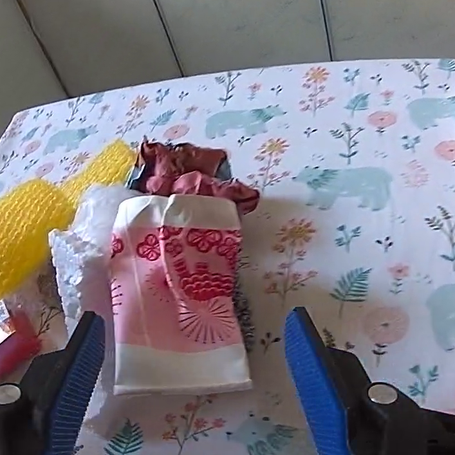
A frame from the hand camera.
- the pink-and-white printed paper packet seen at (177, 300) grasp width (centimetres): 5
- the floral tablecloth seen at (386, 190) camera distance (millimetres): 228
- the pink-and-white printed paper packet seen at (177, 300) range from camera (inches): 6
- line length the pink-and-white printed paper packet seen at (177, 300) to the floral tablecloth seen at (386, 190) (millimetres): 156
